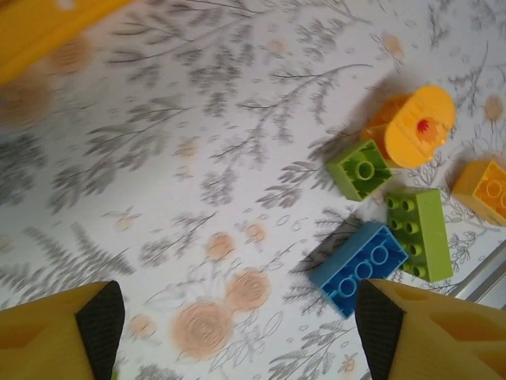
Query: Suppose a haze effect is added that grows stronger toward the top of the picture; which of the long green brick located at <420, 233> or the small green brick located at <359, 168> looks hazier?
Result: The small green brick
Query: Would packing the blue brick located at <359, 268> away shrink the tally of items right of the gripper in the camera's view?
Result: Yes
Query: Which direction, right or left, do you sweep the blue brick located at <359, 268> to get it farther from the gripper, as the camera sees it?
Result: Right
